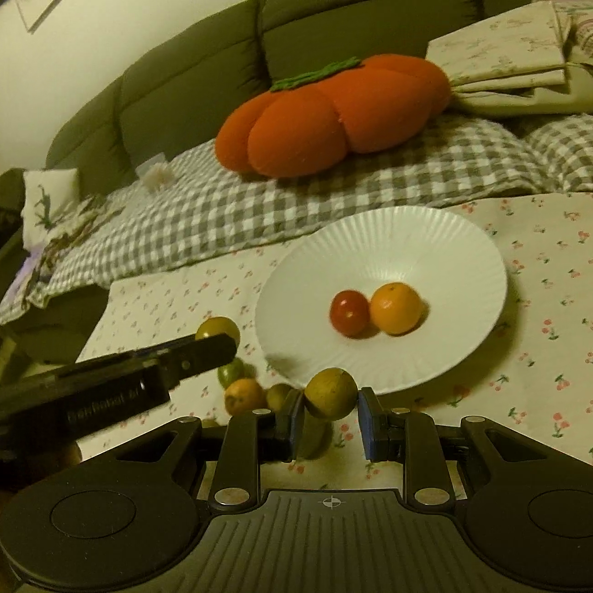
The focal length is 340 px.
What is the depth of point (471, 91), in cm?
41.9
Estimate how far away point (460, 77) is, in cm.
41.6
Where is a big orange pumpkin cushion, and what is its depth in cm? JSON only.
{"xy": [371, 106], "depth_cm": 32.7}
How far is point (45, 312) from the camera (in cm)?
68.9
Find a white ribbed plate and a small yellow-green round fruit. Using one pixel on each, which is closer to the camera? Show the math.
White ribbed plate: pixel (435, 251), depth ≈ 29.1 cm
Small yellow-green round fruit: pixel (331, 393), depth ≈ 12.8 cm
Comparison: 12.8 < 29.1
Closer: small yellow-green round fruit
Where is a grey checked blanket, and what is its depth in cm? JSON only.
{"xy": [214, 212], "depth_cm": 44.1}
